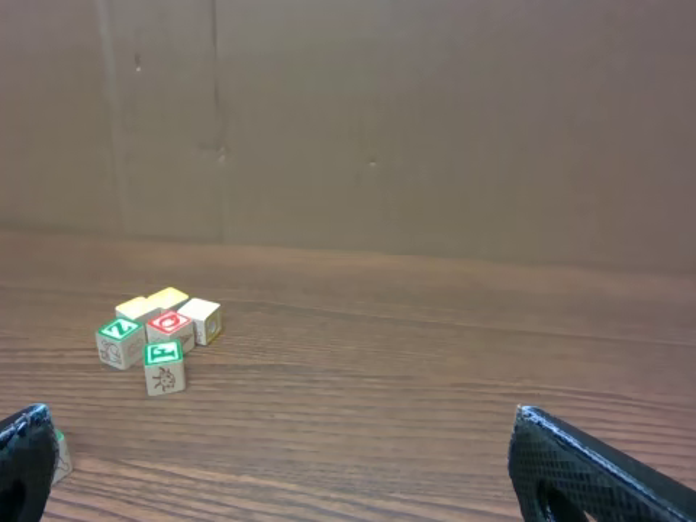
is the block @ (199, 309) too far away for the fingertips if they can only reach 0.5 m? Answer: nope
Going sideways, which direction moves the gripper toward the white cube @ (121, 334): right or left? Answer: left
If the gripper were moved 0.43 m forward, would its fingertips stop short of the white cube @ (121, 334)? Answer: nope
